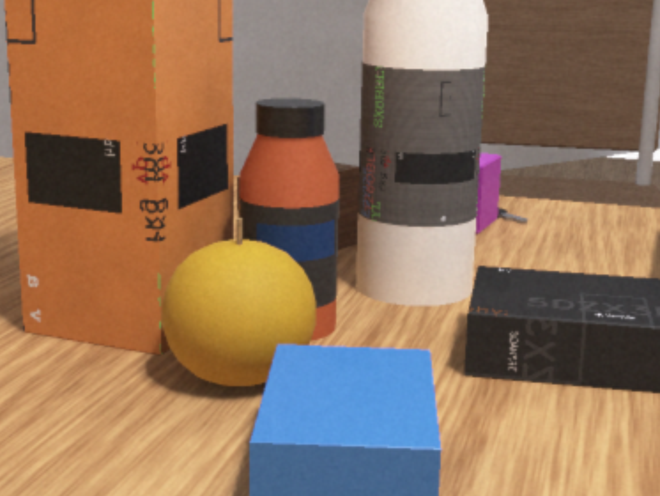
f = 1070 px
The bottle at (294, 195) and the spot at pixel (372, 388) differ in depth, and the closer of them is the spot at pixel (372, 388).
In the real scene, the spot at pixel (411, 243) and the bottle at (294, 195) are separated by 8.5 centimetres, point to point.
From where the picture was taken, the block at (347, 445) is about 30.7 centimetres away.
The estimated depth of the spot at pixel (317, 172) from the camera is 45.7 centimetres.
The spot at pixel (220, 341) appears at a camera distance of 39.5 centimetres.
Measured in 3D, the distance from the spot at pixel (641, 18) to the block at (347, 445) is 178.5 centimetres.
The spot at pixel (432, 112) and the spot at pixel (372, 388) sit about 19.1 centimetres from each other.
